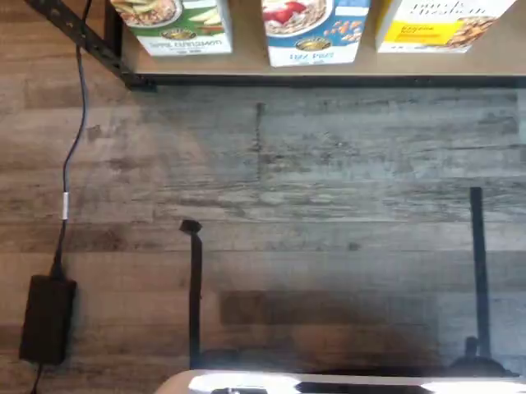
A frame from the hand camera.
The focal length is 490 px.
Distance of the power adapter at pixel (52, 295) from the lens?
823 millimetres.
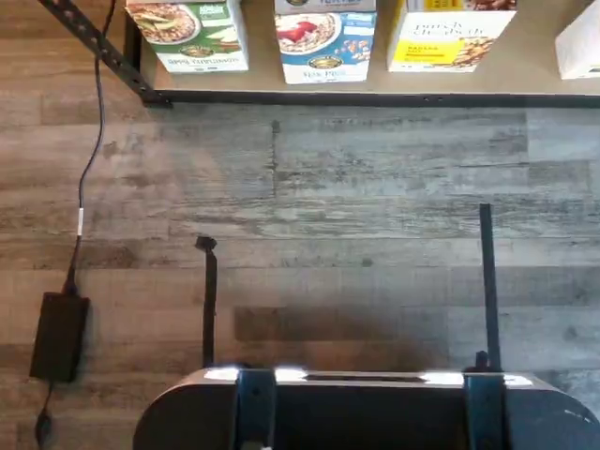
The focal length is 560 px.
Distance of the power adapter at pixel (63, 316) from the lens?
933 millimetres.
